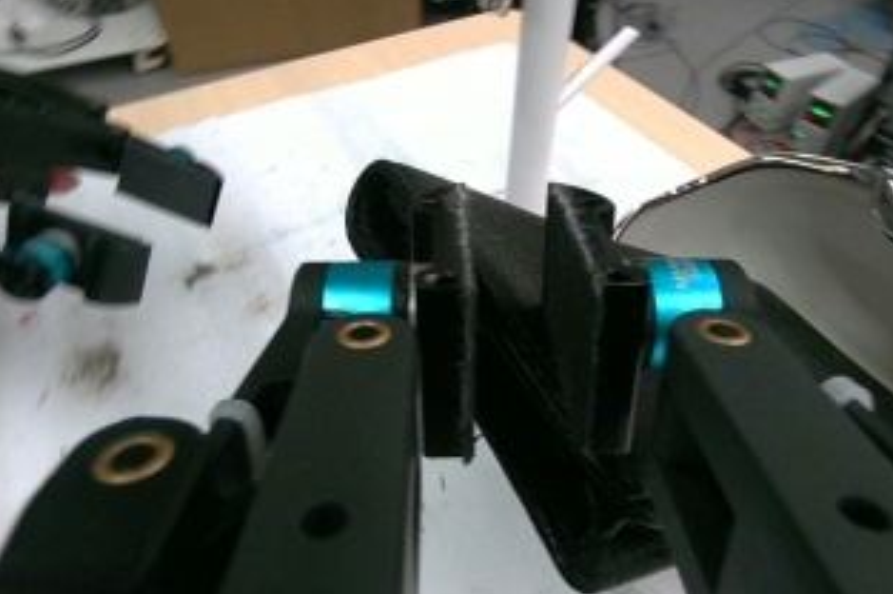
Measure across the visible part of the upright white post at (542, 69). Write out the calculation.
Actual size ≈ 1.9 cm
Opposite edges: (516, 66), (562, 73)
Size in the image = √((562 - 516)² + (73 - 66)²) = 47 px
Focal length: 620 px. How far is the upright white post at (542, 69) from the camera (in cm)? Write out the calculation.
Depth = focal length · actual size / size in the image = 620 · 1.9 / 47 = 25.1 cm
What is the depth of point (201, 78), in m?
1.774
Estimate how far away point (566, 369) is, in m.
0.103
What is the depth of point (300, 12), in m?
1.777
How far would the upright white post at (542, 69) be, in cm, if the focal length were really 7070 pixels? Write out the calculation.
Depth = focal length · actual size / size in the image = 7070 · 1.9 / 47 = 285.8 cm
